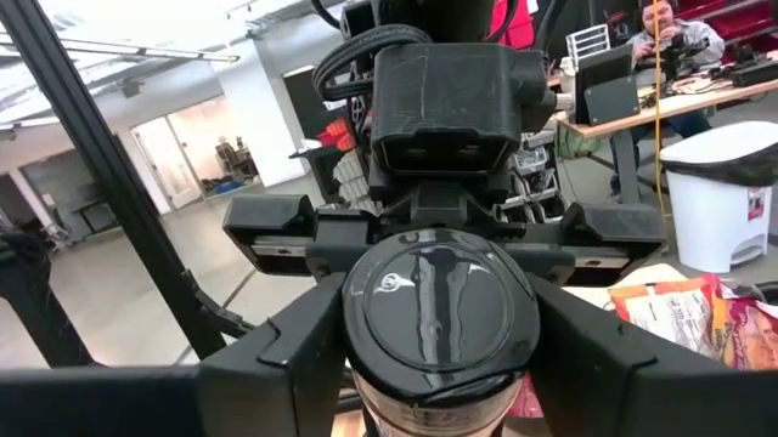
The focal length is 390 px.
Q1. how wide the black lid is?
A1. 4.1 cm

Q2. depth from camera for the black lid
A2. 8.4 cm

